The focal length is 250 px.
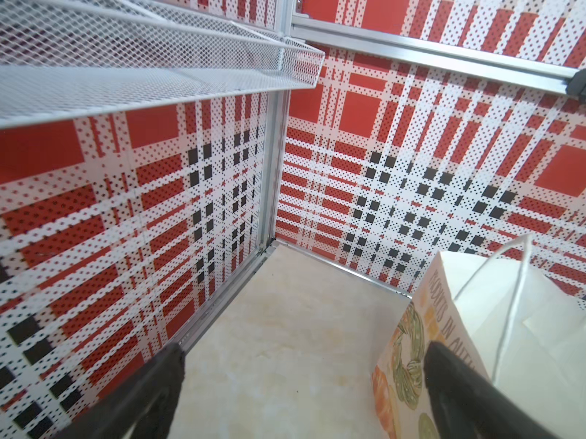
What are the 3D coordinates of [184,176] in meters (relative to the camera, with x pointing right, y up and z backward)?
(-0.160, 0.060, -0.372)

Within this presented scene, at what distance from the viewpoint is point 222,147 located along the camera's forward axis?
1.410 ft

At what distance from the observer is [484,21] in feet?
1.167

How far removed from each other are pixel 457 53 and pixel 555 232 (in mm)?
363

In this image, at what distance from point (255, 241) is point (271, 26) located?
459 millimetres

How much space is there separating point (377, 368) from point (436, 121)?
1.362 ft

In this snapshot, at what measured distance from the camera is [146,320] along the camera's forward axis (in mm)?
401

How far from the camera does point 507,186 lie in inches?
17.30

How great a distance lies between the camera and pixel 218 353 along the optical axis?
0.420 meters

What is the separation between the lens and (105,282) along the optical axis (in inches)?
12.26

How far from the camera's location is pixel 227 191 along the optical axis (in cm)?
49.1

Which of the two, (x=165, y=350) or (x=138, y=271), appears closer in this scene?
(x=165, y=350)

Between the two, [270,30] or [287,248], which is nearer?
[270,30]

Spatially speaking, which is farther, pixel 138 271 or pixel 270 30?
pixel 270 30

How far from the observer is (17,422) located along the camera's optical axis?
0.895ft

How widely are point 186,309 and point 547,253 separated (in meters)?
0.713

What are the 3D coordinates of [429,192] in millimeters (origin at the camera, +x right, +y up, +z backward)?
(284, 52, -500)

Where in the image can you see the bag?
(517, 323)
